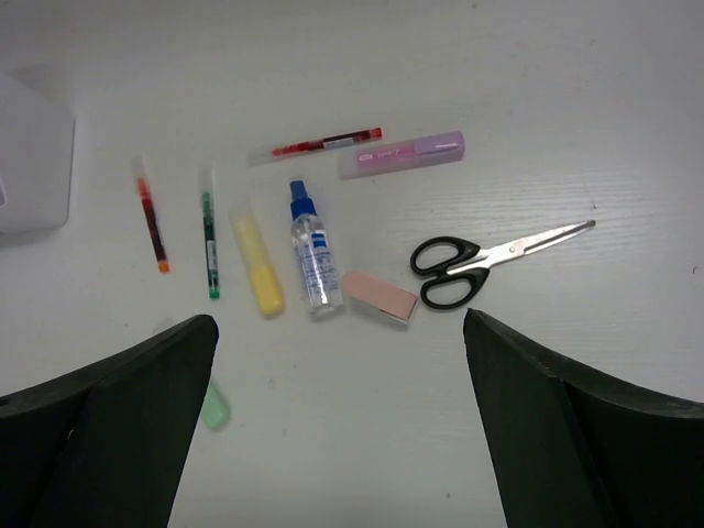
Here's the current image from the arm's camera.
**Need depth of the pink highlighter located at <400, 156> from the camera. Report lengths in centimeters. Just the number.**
40.4

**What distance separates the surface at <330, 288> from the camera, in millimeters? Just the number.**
385

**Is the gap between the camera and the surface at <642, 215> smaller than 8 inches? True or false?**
False

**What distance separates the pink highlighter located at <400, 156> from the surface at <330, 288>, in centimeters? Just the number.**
13.9

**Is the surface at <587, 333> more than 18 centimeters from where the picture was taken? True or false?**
True

